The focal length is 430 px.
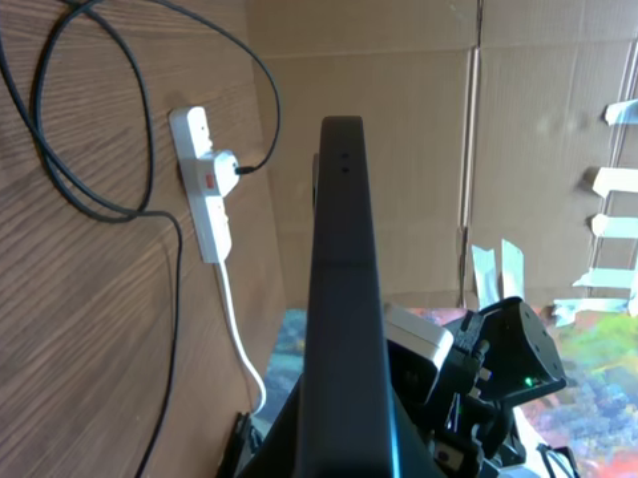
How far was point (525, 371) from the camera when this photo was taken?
0.877ft

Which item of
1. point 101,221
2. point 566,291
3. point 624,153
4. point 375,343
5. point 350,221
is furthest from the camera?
point 566,291

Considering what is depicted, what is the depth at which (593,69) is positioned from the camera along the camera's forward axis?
2.616 ft

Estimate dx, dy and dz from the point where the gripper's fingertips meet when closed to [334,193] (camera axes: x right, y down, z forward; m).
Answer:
(-0.002, -0.045, 0.009)

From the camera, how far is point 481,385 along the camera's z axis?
285mm

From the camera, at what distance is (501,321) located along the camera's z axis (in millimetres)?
285

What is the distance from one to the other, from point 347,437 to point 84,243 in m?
0.370

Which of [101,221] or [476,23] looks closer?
[101,221]

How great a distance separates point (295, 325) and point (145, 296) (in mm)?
703

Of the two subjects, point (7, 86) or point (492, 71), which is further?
point (492, 71)

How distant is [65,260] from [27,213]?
49 millimetres

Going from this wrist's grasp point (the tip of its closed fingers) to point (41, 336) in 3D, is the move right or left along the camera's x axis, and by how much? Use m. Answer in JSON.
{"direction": "left", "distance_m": 0.204}

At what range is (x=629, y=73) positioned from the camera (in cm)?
79.2

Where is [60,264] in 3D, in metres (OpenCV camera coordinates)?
(-0.197, 0.020, 0.345)

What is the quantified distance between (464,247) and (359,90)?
0.429 m

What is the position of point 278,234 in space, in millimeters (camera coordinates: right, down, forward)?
(-93, -11, 1030)

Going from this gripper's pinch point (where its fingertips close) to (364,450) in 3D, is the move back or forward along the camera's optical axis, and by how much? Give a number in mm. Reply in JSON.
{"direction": "back", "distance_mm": 36}

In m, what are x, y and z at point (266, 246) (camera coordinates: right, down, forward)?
(-0.109, 0.016, 0.928)

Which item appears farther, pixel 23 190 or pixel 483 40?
pixel 483 40

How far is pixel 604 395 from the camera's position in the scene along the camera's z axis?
3.725 feet

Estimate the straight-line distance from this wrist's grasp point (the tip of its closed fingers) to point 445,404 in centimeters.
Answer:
14.7

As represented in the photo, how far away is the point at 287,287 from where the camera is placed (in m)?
1.091

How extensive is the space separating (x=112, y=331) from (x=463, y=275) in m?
0.820

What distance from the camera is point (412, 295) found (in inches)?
41.90

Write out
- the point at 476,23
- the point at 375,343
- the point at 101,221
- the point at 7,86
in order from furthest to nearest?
the point at 476,23
the point at 101,221
the point at 7,86
the point at 375,343

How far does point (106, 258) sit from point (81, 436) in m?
0.148

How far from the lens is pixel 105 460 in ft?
1.271
